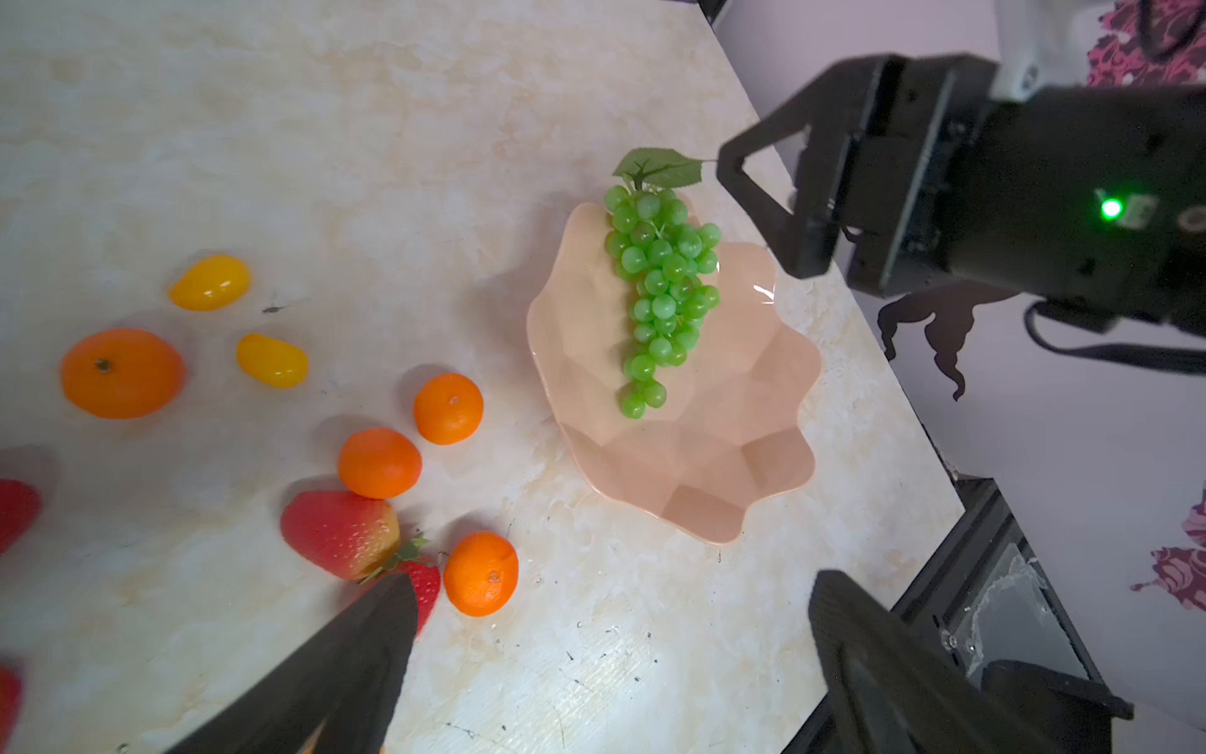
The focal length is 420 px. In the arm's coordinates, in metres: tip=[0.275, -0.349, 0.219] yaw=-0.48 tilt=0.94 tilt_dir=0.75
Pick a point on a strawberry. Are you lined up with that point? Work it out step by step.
Strawberry: at (341, 527)
Where the gripper would land if lowered vertically: (482, 570)
Offset right in the image: about -0.074 m
Offset up in the image: about 0.021 m
Image right, in the arm's axes = (cos(yaw), sin(yaw)) = (cos(-0.48), sin(-0.48)) = (0.887, -0.462)
Image up, in the arm's axes = (-sin(yaw), cos(yaw)) = (0.462, 0.887)
Move = offset right * image right + offset up * image up = -0.074 * (0.887, -0.462) + 0.021 * (0.462, 0.887) = (-0.056, 0.053) m
Goal = tip + move = (0.275, -0.349) + (-0.056, 0.053) = (0.219, -0.296) m
Length of the move = sqrt((-0.056)^2 + 0.053^2) = 0.077 m
Lined up (within 0.02 m)? 0.077 >= 0.02, so no
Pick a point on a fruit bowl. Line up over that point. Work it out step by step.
Fruit bowl: at (713, 451)
Where the gripper would land if lowered vertically: (482, 570)
Offset right in the image: about 0.181 m
Offset up in the image: about 0.079 m
Image right, in the arm's axes = (cos(yaw), sin(yaw)) = (cos(-0.48), sin(-0.48)) = (0.887, -0.462)
Image up, in the arm's axes = (-sin(yaw), cos(yaw)) = (0.462, 0.887)
Move = offset right * image right + offset up * image up = 0.181 * (0.887, -0.462) + 0.079 * (0.462, 0.887) = (0.197, -0.014) m
Goal = tip + move = (0.275, -0.349) + (0.197, -0.014) = (0.472, -0.363) m
Length of the move = sqrt(0.197^2 + (-0.014)^2) = 0.197 m
Lined up to begin with (within 0.02 m)? 0.197 >= 0.02, so no
